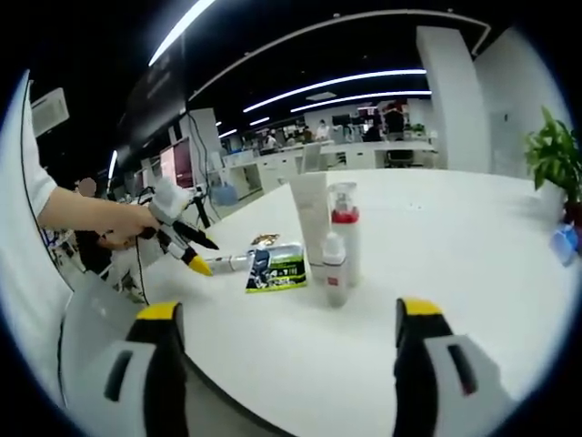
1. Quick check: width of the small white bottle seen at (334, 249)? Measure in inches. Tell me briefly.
Width-wise, the small white bottle seen at (334, 249) comes in at 1.1 in.
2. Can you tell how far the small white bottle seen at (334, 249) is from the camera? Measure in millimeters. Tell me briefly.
The distance between the lens and the small white bottle seen at (334, 249) is 230 mm.
